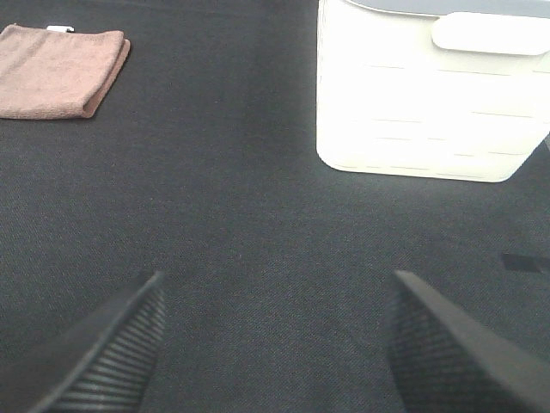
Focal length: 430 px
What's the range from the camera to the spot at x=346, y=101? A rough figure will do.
38 cm.

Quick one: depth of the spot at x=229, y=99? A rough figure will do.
53 cm.

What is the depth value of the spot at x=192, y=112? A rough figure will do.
51 cm.

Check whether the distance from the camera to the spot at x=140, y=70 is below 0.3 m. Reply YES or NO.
NO.

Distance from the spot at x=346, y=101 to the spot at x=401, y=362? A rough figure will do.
30 cm.

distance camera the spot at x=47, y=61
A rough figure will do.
55 cm.

